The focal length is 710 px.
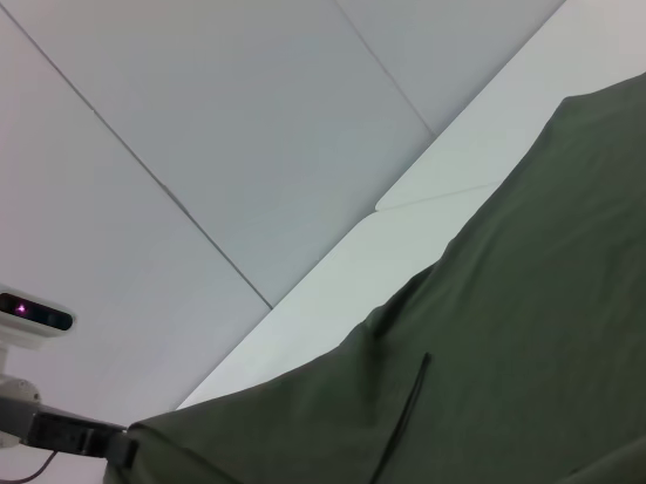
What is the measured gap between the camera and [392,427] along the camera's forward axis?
0.513 meters

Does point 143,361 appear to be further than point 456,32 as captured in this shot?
No

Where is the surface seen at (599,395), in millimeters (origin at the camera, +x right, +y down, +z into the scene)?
(153, 85, 394)

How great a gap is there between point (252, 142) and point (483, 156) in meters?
0.323

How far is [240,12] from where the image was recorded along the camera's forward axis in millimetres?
1012

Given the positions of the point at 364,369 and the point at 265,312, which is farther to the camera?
the point at 265,312

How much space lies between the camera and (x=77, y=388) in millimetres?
892

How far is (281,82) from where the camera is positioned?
1.036 meters

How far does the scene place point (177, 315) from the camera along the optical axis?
95.0 cm

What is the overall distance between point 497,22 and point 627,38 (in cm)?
36.1

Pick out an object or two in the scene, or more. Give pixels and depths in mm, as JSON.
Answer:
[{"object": "shirt", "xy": [553, 348], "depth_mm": 460}]

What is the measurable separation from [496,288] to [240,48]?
1.932ft

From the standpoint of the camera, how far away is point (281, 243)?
1.021 metres

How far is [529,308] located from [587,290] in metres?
0.048

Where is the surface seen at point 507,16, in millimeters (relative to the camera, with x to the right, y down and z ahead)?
(316, -387, 1229)

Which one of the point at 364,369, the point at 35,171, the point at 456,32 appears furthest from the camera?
the point at 456,32

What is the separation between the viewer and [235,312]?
983mm

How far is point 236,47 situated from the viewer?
1.007 m
